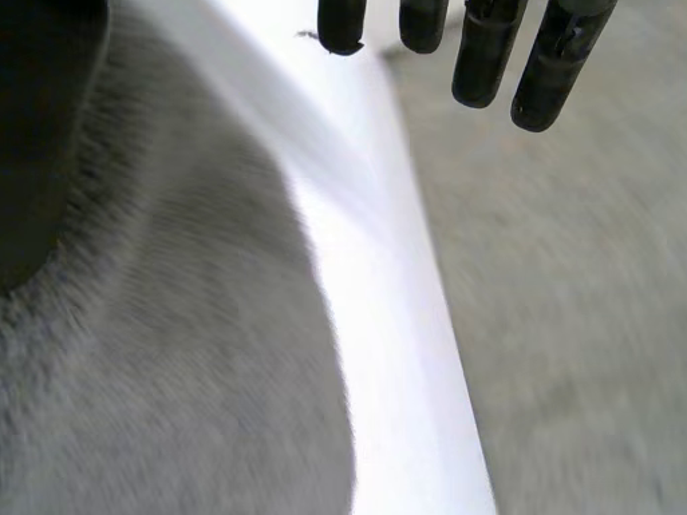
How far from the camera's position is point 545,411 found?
1.949 ft

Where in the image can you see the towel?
(165,388)

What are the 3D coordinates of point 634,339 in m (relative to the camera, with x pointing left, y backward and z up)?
(-0.302, -0.563, -0.085)

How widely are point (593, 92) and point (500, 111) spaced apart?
10.2 cm

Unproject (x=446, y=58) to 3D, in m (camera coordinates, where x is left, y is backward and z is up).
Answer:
(-0.132, -0.673, 0.256)

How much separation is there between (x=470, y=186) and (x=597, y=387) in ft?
0.862

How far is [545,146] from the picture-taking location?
0.614m

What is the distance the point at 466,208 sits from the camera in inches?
25.51

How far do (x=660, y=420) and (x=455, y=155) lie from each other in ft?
1.180

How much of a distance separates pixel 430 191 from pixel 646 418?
13.26 inches

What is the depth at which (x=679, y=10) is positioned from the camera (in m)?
0.564

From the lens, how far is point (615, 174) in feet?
1.907

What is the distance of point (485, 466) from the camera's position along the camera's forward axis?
60.9cm

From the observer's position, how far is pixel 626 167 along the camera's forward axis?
1.894 feet

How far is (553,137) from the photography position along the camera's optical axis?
61.1 cm
